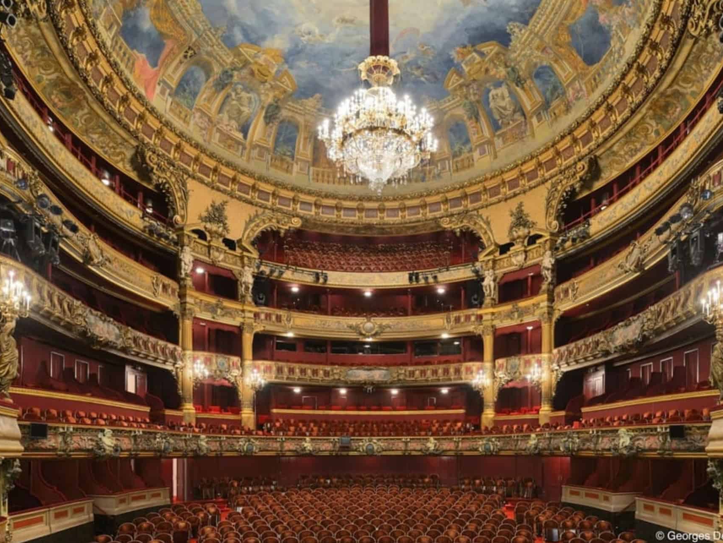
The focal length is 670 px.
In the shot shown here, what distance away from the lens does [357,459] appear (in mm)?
26953

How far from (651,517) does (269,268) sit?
16.9 m

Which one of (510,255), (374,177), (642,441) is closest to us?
(642,441)

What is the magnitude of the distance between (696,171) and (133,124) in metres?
16.7

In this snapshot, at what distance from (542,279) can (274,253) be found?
37.2 feet

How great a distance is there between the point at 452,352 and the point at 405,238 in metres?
5.65

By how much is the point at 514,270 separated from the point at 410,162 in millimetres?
10164

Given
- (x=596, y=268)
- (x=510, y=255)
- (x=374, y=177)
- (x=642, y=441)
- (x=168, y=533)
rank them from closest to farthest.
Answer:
(x=168, y=533)
(x=642, y=441)
(x=374, y=177)
(x=596, y=268)
(x=510, y=255)

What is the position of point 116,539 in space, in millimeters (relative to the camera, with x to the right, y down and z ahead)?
(-4277, 4676, 11718)

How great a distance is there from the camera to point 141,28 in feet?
68.2

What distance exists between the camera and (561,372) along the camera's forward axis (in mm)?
23395

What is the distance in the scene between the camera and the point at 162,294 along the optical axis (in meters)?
22.8

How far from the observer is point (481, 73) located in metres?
25.2

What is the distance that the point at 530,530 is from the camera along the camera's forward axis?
13.0 metres

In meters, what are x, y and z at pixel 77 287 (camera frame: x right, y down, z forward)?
(-8.58, 0.48, 20.26)

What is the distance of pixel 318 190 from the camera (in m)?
29.0

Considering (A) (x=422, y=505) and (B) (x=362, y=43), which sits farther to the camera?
(B) (x=362, y=43)

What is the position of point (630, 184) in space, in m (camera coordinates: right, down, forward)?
(8.57, -2.76, 21.35)

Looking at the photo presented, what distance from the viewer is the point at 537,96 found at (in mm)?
24521

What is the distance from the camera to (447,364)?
27244 millimetres

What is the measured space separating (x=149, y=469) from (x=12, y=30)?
12786 millimetres

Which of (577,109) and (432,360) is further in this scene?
(432,360)
